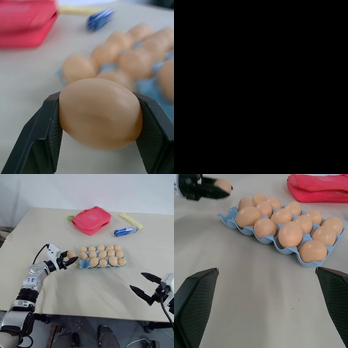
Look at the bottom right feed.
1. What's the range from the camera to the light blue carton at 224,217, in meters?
0.329
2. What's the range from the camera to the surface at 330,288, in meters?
0.085
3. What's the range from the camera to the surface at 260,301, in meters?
0.199
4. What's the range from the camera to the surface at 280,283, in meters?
0.224
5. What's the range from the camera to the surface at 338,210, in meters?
0.452
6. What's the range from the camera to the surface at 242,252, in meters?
0.274
